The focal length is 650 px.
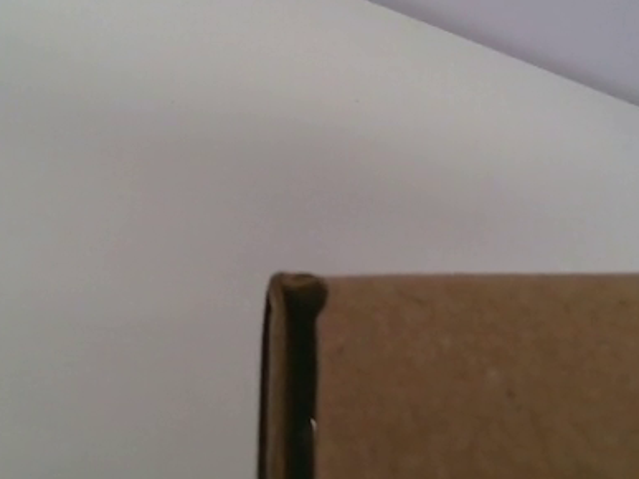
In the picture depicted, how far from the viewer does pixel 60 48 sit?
315 millimetres

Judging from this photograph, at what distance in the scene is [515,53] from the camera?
513 mm

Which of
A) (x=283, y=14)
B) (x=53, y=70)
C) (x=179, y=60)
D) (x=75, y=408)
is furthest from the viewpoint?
(x=283, y=14)

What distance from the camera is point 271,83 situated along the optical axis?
14.47 inches

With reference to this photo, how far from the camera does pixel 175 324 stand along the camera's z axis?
0.859ft

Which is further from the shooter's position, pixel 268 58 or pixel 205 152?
pixel 268 58

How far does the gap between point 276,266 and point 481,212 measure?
0.488ft

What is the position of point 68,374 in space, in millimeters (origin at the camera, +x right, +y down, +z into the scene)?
(-91, 49, 232)

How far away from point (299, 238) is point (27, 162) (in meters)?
0.12

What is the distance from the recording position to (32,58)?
30.3 centimetres

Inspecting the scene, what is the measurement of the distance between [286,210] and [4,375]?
15.0 centimetres

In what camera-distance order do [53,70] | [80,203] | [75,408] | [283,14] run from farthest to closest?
[283,14], [53,70], [80,203], [75,408]

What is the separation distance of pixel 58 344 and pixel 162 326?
40mm

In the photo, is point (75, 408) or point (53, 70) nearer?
point (75, 408)

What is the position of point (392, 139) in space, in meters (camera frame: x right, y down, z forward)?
(0.043, -0.059, 0.388)

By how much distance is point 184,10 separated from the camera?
1.210 ft

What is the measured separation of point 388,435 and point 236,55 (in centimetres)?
34.1

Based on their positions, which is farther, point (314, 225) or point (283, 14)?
point (283, 14)

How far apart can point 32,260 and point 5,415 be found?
62 mm

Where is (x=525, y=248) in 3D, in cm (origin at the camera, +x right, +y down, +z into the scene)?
(12.4, 0.6, 38.8)

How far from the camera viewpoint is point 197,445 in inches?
9.39

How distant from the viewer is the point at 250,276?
0.29 m

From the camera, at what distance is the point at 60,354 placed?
0.23m
